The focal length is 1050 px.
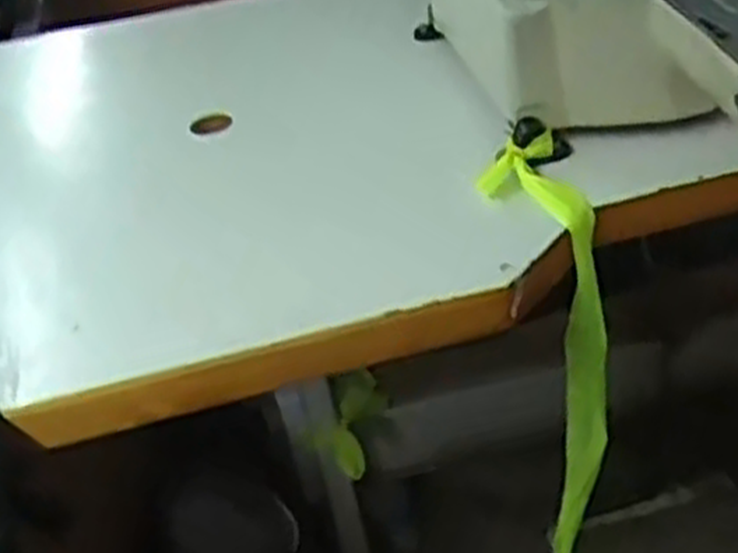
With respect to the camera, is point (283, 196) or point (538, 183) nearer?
point (538, 183)

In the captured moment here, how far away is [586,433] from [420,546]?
1.987 feet

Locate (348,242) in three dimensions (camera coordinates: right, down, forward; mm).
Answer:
(-33, -57, 1764)

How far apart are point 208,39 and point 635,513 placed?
84.2 cm

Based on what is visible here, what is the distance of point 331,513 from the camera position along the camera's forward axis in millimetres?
1224

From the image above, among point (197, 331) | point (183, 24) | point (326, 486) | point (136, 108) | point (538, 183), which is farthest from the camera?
point (197, 331)

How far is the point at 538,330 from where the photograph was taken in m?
1.20

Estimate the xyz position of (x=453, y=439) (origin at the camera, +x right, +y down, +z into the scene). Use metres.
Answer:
(0.109, 0.210, 1.350)

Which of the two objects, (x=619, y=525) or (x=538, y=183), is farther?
(x=619, y=525)

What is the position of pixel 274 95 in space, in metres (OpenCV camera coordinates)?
(-0.132, -0.256, 1.518)

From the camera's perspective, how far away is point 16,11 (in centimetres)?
128.8

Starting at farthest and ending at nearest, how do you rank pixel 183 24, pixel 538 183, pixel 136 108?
pixel 136 108 → pixel 183 24 → pixel 538 183

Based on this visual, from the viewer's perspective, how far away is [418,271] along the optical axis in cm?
178.0

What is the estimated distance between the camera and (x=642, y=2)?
71.4 cm

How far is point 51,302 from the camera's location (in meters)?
1.87

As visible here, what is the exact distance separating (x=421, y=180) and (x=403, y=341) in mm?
902

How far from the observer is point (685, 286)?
50.24 inches

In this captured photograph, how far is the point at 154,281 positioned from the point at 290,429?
762 mm

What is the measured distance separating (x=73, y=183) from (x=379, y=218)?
1.631ft

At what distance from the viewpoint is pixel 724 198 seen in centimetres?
77.6

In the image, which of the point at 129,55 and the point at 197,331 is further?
the point at 197,331

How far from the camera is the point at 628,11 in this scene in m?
0.72

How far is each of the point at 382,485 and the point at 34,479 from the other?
24.93 inches
